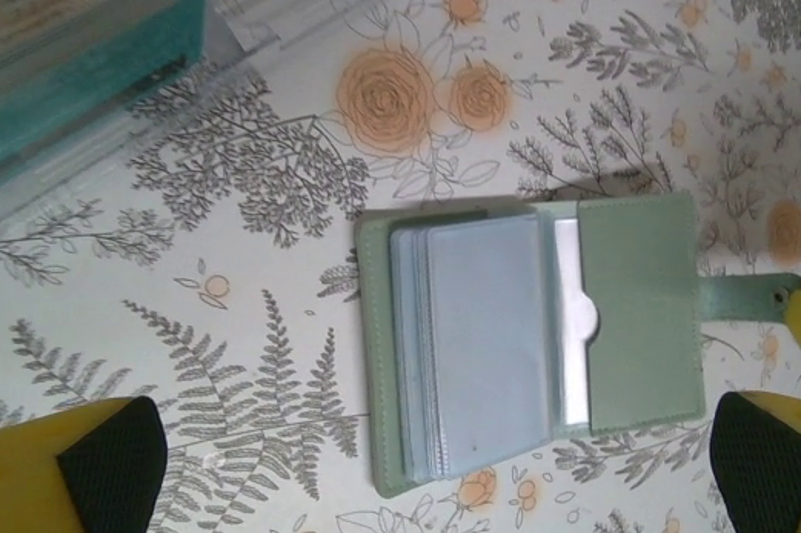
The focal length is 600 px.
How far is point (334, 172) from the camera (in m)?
0.22
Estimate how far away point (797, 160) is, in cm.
35.1
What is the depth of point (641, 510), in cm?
29.1
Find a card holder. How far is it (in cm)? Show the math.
Pixel: (514, 340)
Edges: (524, 204), (539, 445)
Span in the image = sqrt((539 - 524)**2 + (445 - 204)**2) = 241 px
Real span ~ 10.0 cm
Depth = focal length * real span / span in the image = 600 * 10.0 / 241 = 24.9 cm
